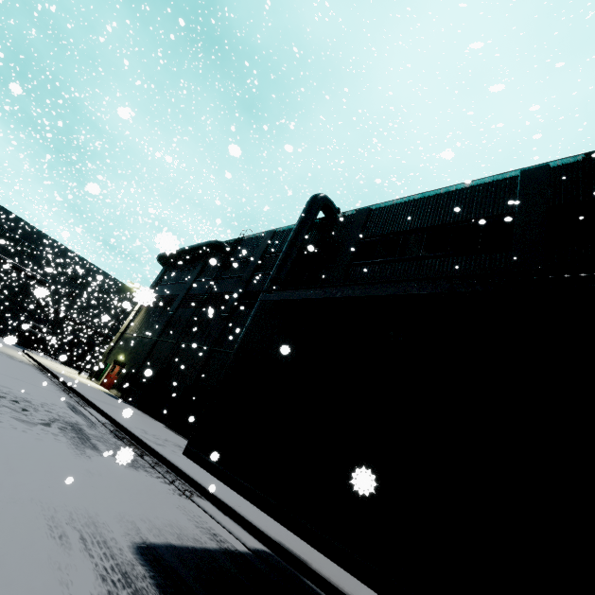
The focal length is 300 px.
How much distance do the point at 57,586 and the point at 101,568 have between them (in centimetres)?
58

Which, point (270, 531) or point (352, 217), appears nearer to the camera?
point (270, 531)

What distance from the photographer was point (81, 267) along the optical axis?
161ft

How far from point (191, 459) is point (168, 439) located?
32.3 feet

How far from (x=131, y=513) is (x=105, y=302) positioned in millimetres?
55462

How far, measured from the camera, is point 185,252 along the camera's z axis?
94.6ft

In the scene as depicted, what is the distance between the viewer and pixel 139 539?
4.14 metres

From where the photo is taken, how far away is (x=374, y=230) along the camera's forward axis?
16.5 metres

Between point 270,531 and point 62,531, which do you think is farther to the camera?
point 270,531

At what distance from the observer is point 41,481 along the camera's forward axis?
463cm

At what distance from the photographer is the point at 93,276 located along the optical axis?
5031 centimetres

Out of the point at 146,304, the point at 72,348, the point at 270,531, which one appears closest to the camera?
the point at 146,304

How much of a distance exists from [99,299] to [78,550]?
56653 mm

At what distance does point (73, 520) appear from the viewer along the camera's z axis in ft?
12.9

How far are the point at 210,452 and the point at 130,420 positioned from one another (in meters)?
11.4

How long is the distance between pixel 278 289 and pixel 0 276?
181ft

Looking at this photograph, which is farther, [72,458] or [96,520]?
[72,458]

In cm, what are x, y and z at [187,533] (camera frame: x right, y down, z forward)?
(-180, 389, 500)

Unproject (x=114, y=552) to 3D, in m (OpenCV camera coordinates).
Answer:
(-2.16, 3.02, 3.59)

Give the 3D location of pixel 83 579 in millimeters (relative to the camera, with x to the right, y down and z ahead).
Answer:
(-2080, 2745, 2961)

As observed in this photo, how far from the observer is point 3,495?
3810 mm

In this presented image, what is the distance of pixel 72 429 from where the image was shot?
8528 millimetres

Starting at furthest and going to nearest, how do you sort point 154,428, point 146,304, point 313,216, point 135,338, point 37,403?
point 135,338, point 313,216, point 154,428, point 37,403, point 146,304
